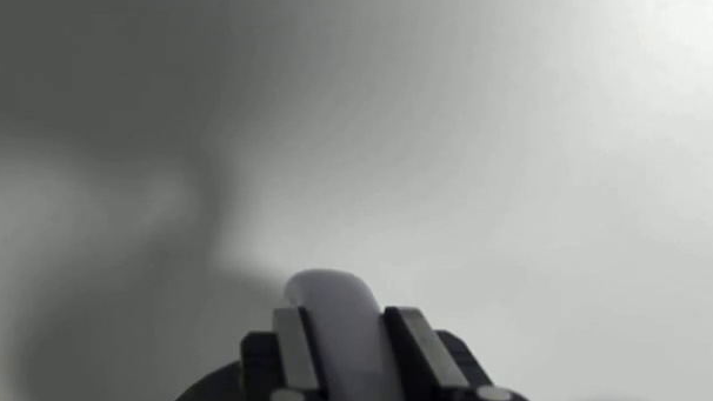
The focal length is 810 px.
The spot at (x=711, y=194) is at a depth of 27cm.
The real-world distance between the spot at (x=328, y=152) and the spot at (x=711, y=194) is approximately 11cm.
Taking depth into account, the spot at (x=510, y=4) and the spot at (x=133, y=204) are 12cm apart.
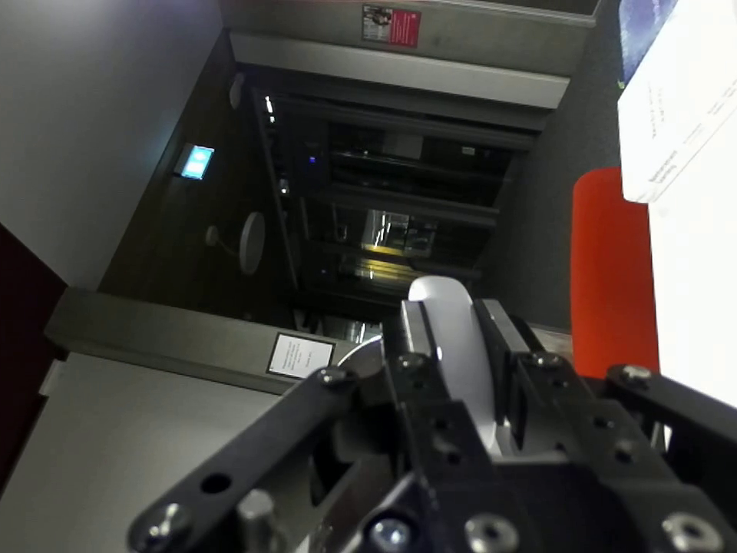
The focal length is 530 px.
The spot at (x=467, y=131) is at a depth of 460cm.
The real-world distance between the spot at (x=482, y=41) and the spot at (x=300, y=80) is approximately 154cm.
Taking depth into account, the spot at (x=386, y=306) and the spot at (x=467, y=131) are 258cm apart.
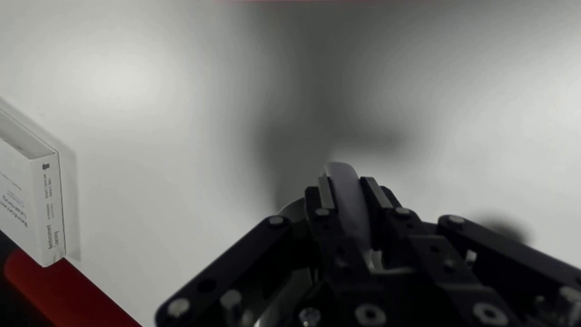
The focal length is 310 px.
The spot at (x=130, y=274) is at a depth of 48cm.
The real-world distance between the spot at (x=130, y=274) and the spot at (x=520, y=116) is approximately 52cm.
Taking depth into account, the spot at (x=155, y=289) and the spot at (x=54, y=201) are 22cm apart.
